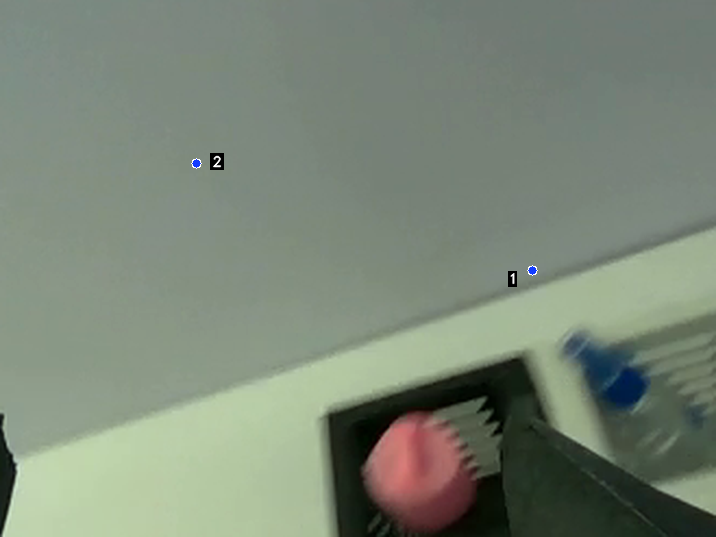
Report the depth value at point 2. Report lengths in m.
0.493 m.
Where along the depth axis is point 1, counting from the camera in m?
0.586 m.
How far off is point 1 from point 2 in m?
0.237 m.
